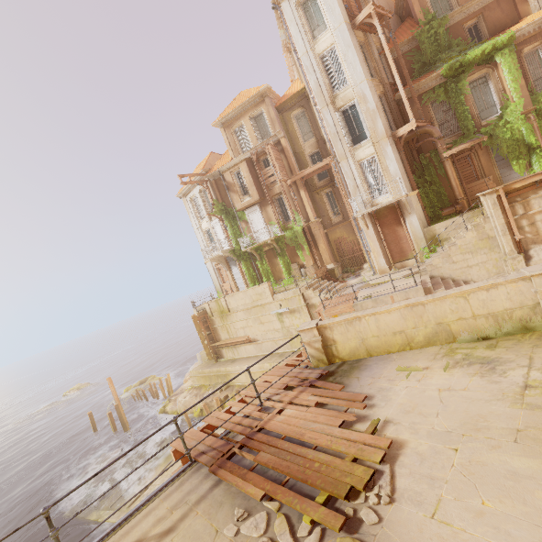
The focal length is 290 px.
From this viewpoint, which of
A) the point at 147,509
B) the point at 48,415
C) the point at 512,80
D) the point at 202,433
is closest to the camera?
the point at 147,509

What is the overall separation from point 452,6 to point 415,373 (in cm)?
2680

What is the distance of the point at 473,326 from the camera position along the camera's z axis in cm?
657

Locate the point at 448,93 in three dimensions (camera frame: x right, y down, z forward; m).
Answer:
(11.58, -11.62, 19.43)

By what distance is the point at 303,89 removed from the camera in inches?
1007

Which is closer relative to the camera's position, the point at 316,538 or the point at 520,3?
the point at 316,538

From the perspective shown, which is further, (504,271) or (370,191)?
(370,191)

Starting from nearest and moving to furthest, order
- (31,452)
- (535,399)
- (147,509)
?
1. (535,399)
2. (147,509)
3. (31,452)

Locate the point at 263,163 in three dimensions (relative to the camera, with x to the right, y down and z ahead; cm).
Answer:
(-72, -1016, 2770)

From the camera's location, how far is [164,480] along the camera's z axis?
17.3 m

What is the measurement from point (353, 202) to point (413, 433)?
16940 mm

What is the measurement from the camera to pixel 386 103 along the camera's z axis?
2064 centimetres

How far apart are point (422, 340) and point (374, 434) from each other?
3.11m

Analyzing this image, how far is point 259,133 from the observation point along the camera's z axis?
27.1 meters

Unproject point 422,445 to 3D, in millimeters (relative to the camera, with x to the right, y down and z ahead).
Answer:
(2167, 2496, 4264)

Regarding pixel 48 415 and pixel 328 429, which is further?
pixel 48 415

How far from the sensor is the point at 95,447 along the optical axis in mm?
28655

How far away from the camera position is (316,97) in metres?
20.4

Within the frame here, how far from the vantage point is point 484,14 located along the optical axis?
2000cm

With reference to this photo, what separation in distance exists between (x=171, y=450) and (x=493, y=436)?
19.8ft

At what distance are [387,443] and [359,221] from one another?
1813 cm

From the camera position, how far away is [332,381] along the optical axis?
23.4ft

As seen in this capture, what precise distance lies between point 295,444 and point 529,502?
3.09 m
